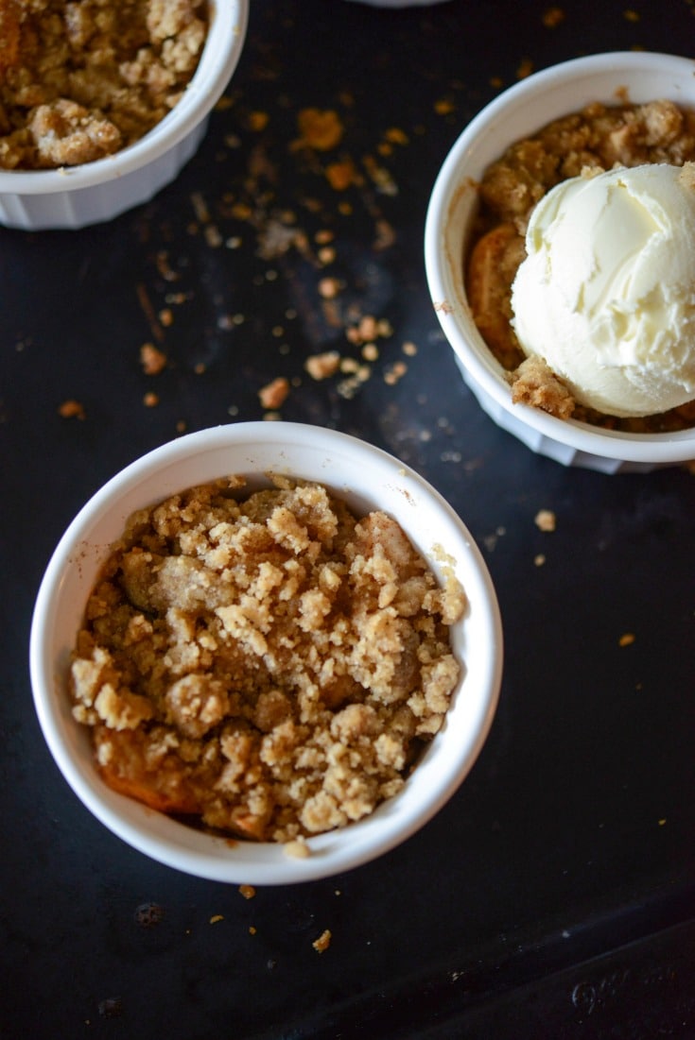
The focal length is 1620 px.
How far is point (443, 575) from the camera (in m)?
0.333
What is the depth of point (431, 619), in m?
0.332
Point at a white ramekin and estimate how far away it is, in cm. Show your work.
Position in the image: (359, 493)
Endpoints: (63, 538), (479, 747)
Size in pixels = √((479 − 63)² + (747 − 538)²) = 466 px
Real size ≈ 9.3 cm
Depth = focal length × real size ÷ size in pixels = 1620 × 9.3 ÷ 466 = 32.3 cm
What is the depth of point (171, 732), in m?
0.318
